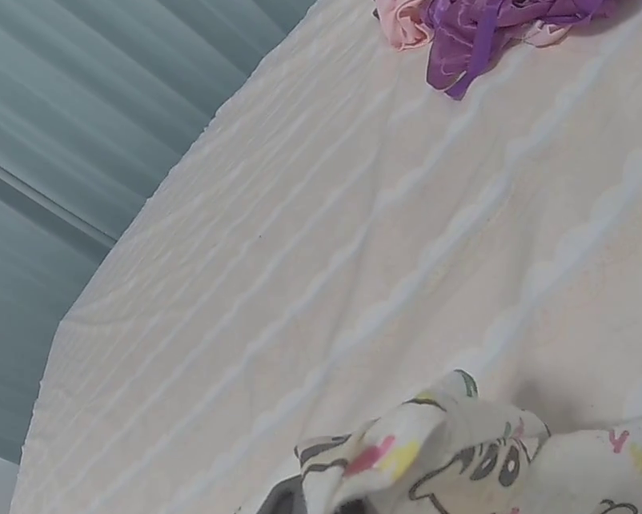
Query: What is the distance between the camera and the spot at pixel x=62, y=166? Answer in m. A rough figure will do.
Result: 1.33 m
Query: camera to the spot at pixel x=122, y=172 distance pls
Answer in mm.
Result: 1417 mm
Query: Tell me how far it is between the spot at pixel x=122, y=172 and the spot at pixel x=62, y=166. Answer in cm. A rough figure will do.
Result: 22 cm
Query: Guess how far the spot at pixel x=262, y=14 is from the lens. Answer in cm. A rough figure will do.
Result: 131 cm
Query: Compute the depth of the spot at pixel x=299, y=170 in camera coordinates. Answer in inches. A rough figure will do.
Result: 19 in
